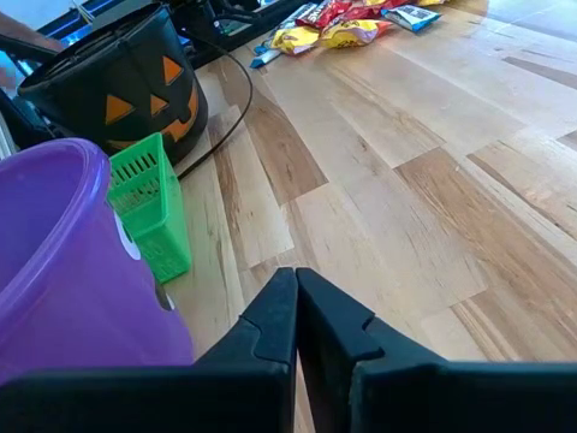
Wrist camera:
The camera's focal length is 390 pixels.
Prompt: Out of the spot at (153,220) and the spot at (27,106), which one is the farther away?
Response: the spot at (27,106)

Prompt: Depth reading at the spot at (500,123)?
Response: 28.7 cm

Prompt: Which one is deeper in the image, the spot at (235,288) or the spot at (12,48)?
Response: the spot at (12,48)

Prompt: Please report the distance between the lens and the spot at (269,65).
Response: 54.0 cm

